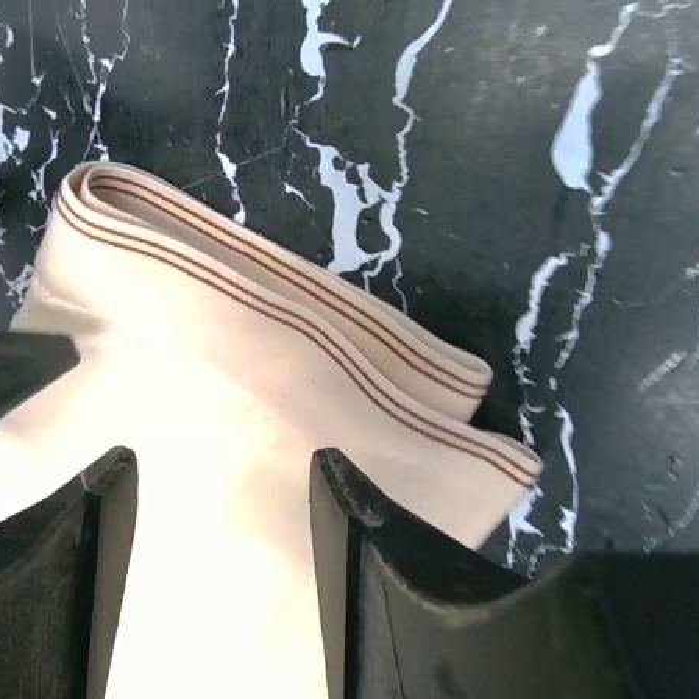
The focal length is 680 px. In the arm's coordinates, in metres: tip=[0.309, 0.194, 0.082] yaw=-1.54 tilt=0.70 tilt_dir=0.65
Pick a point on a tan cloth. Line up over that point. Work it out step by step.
Tan cloth: pixel (251, 365)
Spot straight below the gripper: (311, 387)
Gap right in the picture ~ -0.019 m
Gap up in the picture ~ 0.005 m
Picture right, in the arm's axes = (cos(yaw), sin(yaw)) = (cos(-1.54), sin(-1.54)) = (0.031, -1.000)
Picture up, in the arm's axes = (-sin(yaw), cos(yaw)) = (1.000, 0.031)
Move = gap right * picture right + gap up * picture up = -0.019 * (0.031, -1.000) + 0.005 * (1.000, 0.031) = (0.004, 0.019) m
Goal = tip + move = (0.309, 0.194) + (0.004, 0.019) = (0.313, 0.213) m
Distance to move = sqrt(0.004**2 + 0.019**2) = 0.019 m
Lined up before the move (within 0.02 m)? 0.019 < 0.02, so yes
